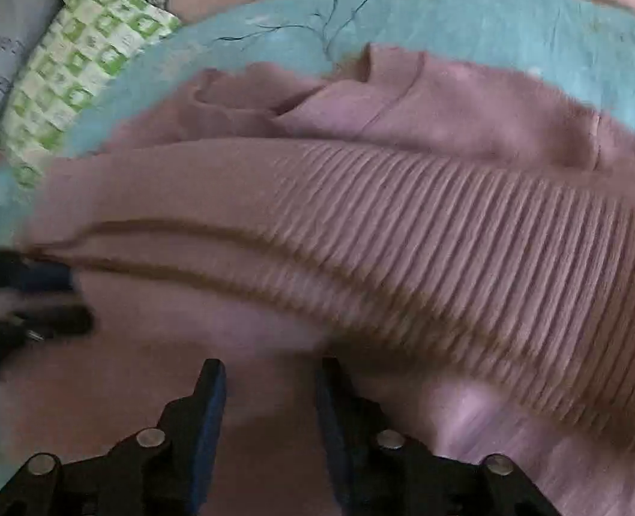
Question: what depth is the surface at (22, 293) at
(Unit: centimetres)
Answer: 17.3 centimetres

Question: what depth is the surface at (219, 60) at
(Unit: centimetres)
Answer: 30.5 centimetres

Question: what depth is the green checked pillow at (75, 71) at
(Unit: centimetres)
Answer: 40.3 centimetres

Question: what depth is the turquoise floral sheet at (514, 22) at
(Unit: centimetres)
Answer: 19.1 centimetres

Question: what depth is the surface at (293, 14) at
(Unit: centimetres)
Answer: 29.3 centimetres

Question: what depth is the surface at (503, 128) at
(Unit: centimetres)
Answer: 14.7 centimetres

